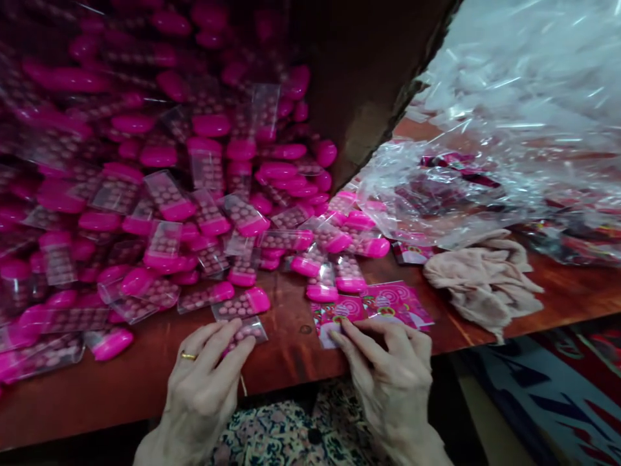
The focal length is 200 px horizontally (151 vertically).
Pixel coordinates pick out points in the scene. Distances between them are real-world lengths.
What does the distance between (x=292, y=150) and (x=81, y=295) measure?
0.32m

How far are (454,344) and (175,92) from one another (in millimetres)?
490

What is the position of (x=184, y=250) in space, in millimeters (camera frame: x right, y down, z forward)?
(-155, 30, 223)

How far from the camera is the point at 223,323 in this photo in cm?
20.9

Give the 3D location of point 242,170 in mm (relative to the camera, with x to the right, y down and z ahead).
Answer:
(-78, -99, 228)

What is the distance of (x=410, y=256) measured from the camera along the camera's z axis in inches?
13.60

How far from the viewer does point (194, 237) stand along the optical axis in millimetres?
211

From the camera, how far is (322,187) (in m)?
0.27

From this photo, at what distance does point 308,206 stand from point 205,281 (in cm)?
19.8

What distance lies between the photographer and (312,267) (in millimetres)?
287

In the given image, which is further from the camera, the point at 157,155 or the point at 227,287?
the point at 227,287

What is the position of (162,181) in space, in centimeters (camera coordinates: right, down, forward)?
(-15.7, -7.5, 18.5)

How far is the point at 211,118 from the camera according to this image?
0.19 metres

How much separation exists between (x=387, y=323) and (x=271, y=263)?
15.4 centimetres

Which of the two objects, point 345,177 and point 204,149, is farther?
point 345,177

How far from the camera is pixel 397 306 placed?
30.4 cm

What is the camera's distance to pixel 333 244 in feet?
0.95

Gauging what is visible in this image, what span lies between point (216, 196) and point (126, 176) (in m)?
0.10

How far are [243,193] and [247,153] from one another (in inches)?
2.30

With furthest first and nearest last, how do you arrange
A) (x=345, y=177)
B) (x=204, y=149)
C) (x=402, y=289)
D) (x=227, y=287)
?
(x=402, y=289)
(x=345, y=177)
(x=227, y=287)
(x=204, y=149)

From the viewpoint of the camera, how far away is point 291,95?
23.4cm

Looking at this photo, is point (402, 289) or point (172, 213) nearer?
point (172, 213)

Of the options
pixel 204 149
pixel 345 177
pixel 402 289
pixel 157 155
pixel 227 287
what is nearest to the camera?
pixel 157 155
